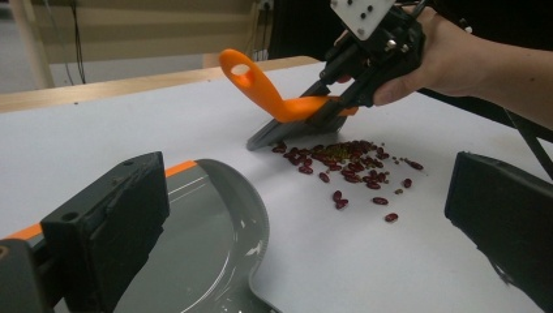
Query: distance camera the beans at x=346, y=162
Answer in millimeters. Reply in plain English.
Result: The beans at x=346, y=162 sits about 346 mm away.
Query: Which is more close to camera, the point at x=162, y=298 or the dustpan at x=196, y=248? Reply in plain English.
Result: Should be the point at x=162, y=298.
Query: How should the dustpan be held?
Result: Keep its front edge flat against the table so nothing slips underneath.
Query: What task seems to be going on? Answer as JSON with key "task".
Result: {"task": "sweeping up spilled beans"}
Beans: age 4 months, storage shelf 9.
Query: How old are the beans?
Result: 4 months
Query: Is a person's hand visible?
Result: Yes, at the upper right.
